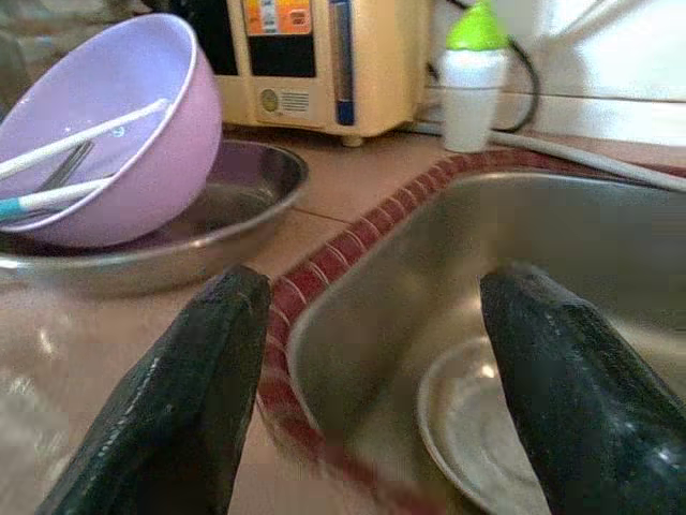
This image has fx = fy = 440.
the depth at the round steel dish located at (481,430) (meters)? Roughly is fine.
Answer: roughly 0.30 m
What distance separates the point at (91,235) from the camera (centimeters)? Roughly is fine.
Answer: roughly 21 cm
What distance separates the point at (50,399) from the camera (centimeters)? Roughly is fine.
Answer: roughly 15 cm
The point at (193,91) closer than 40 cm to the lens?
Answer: yes
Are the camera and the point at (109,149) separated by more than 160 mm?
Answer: yes
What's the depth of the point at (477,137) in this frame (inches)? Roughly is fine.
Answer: roughly 14 in
